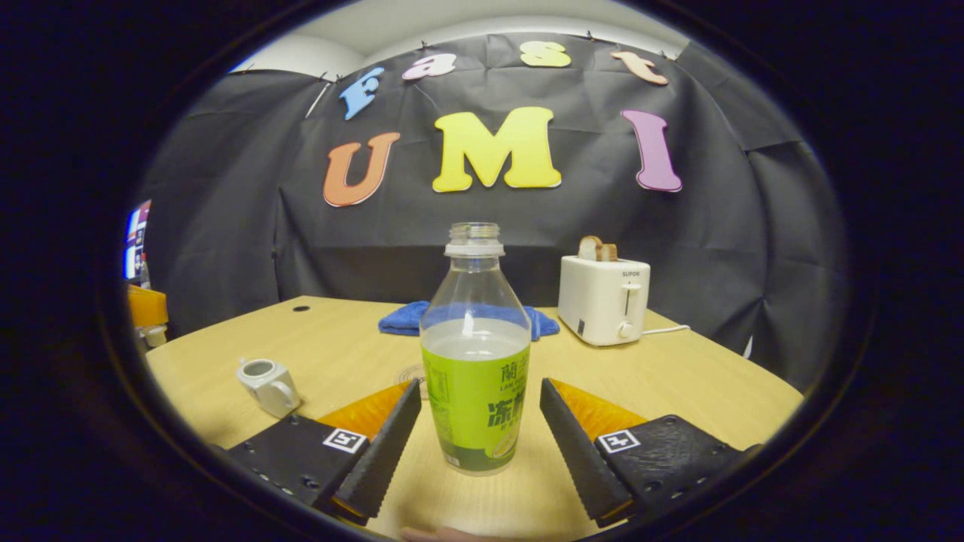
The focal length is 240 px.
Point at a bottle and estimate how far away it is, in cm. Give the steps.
Position in the image: (473, 326)
Edge pixels: (422, 349), (529, 349)
Size in the image = 529 - 422 = 107 px
Real size ≈ 5.4 cm
Depth = focal length · real size / size in the image = 240 · 5.4 / 107 = 12.1 cm
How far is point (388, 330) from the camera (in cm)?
45.8
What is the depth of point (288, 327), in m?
0.435
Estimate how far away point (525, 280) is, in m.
0.630
